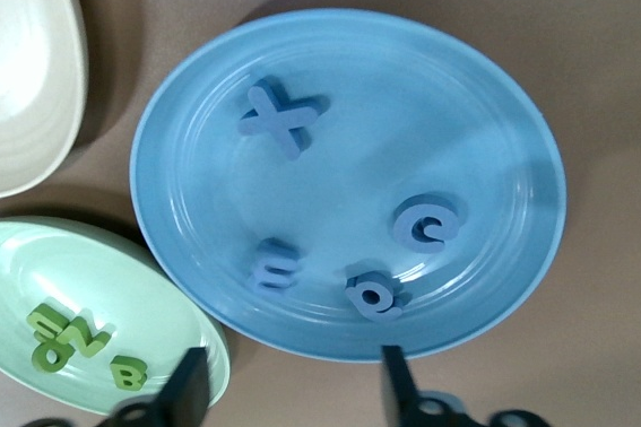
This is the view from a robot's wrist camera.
(1) If someone assumed the green letter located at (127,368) was exactly as large as the plate located at (391,214), would they underestimate or overestimate the size of the green letter?
Solution: overestimate
(2) Would the green letter fit inside a box that only just holds the plate located at (391,214)?
Solution: yes
